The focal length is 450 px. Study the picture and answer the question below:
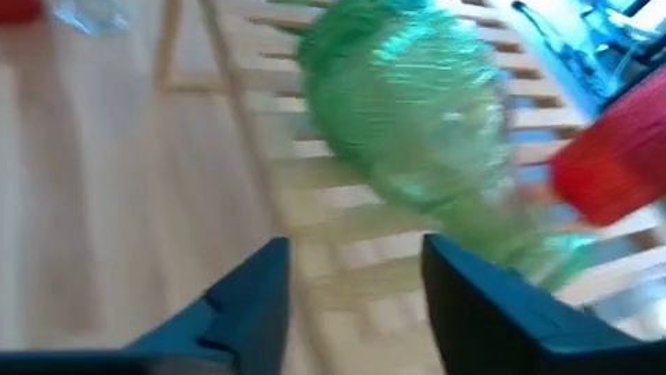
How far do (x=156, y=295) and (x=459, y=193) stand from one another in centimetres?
23.6

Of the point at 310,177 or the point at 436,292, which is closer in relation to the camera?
the point at 436,292

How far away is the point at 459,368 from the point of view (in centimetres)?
8.5

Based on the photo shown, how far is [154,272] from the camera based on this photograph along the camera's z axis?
12.33 inches

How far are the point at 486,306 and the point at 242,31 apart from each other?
0.201 meters

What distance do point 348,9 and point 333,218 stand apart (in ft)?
0.269

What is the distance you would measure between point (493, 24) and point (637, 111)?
0.532ft

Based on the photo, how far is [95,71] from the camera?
1.265 ft

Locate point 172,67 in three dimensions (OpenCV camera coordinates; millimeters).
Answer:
(-152, -113, 416)

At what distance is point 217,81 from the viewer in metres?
0.428

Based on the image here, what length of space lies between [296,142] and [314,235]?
0.154 ft

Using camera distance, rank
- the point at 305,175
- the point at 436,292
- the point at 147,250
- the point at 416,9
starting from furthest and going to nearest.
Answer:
the point at 147,250 > the point at 305,175 > the point at 416,9 > the point at 436,292

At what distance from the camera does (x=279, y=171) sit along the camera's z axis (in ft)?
0.625

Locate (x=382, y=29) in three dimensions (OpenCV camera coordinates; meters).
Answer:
(0.017, -0.053, 0.152)

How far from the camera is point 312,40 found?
164 mm

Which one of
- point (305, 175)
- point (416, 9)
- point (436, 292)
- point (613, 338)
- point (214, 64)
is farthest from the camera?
point (214, 64)

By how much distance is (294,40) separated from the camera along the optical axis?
0.798 ft

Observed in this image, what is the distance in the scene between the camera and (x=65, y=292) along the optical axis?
283 millimetres

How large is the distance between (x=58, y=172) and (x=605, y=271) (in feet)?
1.176

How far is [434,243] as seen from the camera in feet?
0.326

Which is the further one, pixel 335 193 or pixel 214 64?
pixel 214 64

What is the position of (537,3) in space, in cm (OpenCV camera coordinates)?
(141.8, -127.7, 313.8)

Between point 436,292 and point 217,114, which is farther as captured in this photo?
point 217,114
